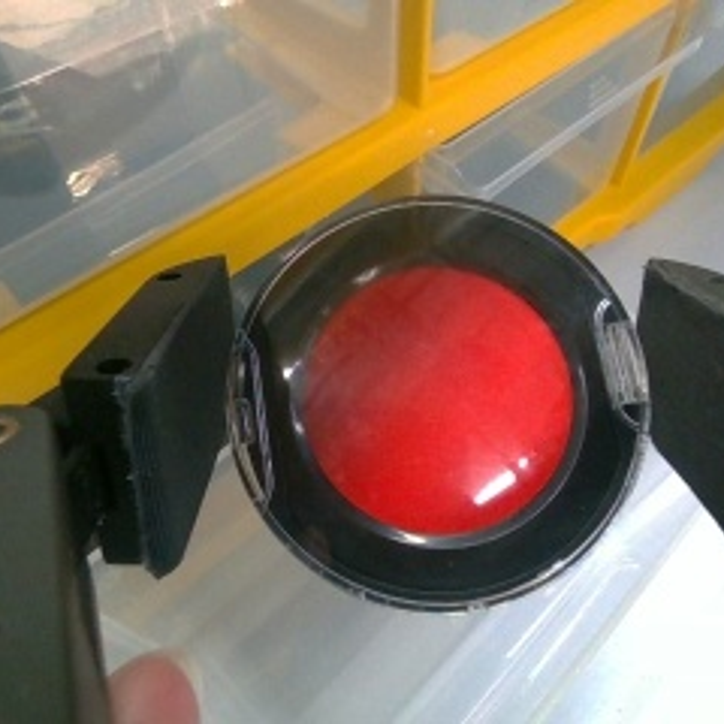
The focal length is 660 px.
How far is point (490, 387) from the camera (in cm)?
9.1
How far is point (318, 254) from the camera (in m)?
0.092
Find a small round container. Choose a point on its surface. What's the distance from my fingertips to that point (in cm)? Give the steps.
Where the fingertips would meet: pixel (421, 333), depth ≈ 10.8 cm
Small round container: pixel (438, 402), depth ≈ 9.1 cm
Ahead = object depth − fingertip depth = 9.1 − 10.8 = -1.7 cm
Right of the fingertips ≈ 0.2 cm
Down from the fingertips ≈ 1.0 cm
Total distance = √(ahead² + right² + down²) = √((-1.7)² + 0.2² + 1.0²) = 2.0 cm
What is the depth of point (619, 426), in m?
0.089
